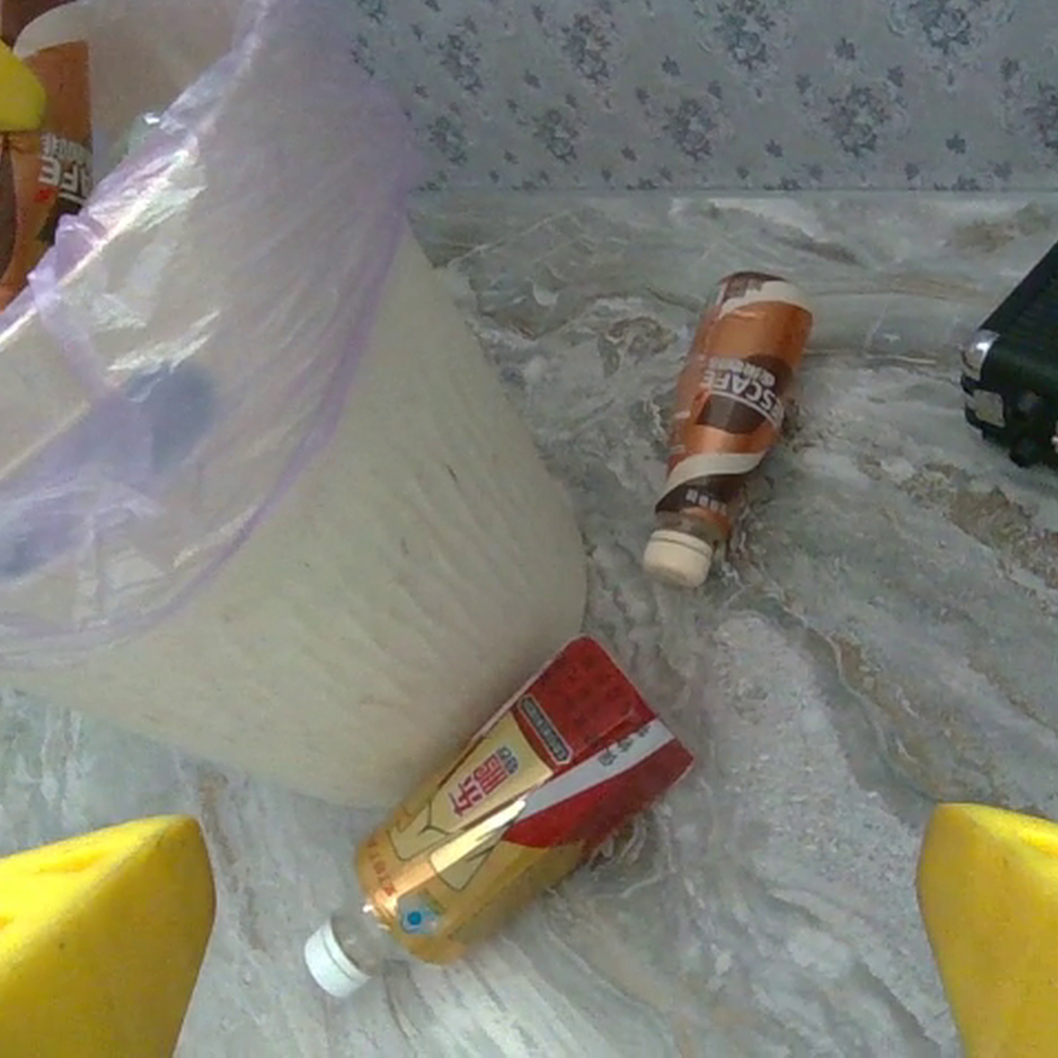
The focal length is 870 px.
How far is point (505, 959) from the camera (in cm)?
37.5
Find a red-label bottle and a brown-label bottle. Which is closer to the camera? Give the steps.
Red-label bottle: pixel (510, 815), depth ≈ 34.1 cm
Brown-label bottle: pixel (731, 406), depth ≈ 42.4 cm
Depths: 34.1 < 42.4
Closer to the camera: red-label bottle
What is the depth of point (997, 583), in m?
0.38
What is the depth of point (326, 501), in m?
0.27
